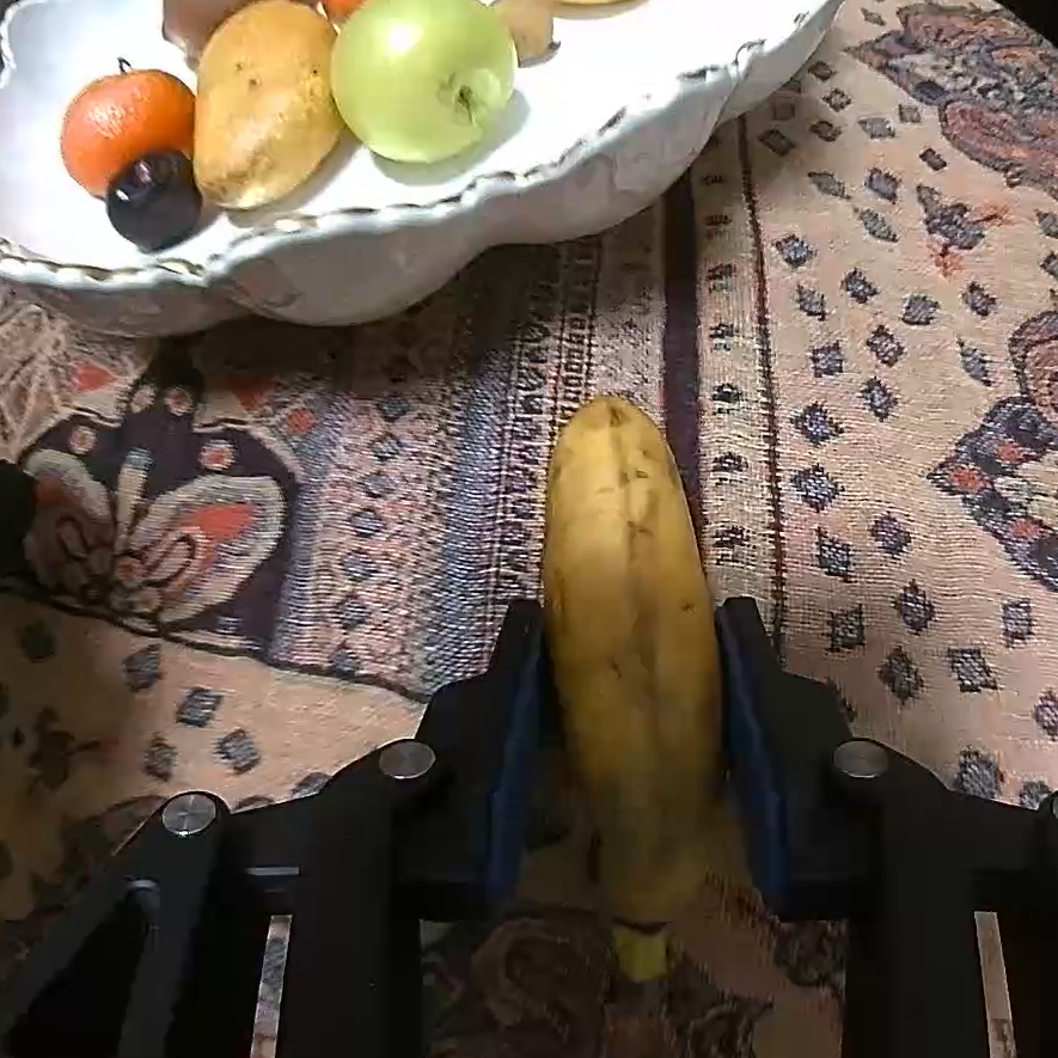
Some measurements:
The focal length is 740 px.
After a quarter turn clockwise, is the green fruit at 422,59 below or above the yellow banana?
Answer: Above.
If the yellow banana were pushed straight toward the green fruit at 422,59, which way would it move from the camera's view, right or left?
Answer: Left.
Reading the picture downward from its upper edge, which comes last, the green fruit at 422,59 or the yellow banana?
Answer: The yellow banana.
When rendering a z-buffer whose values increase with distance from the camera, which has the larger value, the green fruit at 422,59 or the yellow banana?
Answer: The green fruit.
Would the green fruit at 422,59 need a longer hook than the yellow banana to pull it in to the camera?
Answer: Yes.
